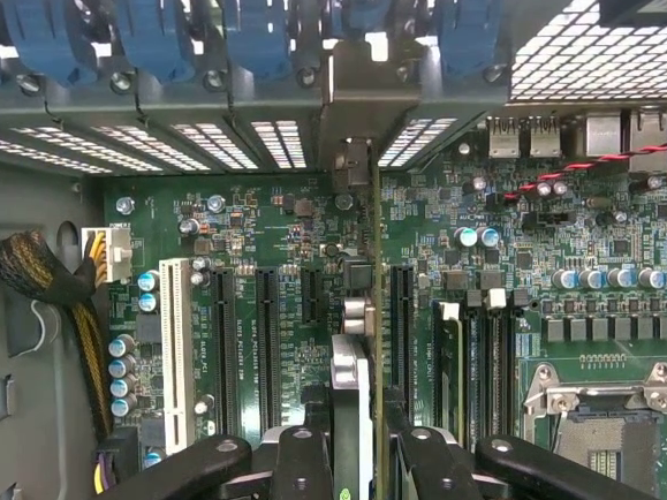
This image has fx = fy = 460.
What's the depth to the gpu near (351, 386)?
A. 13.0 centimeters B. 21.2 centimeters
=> A. 13.0 centimeters
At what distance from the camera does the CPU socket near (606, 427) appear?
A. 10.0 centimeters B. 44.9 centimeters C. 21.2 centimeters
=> C. 21.2 centimeters
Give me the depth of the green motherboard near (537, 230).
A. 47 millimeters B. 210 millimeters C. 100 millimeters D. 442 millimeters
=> B. 210 millimeters
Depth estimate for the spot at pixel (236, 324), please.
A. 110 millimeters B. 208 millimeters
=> B. 208 millimeters
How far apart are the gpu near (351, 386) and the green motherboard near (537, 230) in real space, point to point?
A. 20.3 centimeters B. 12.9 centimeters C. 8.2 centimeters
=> B. 12.9 centimeters
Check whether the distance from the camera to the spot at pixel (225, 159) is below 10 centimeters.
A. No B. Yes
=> A. No
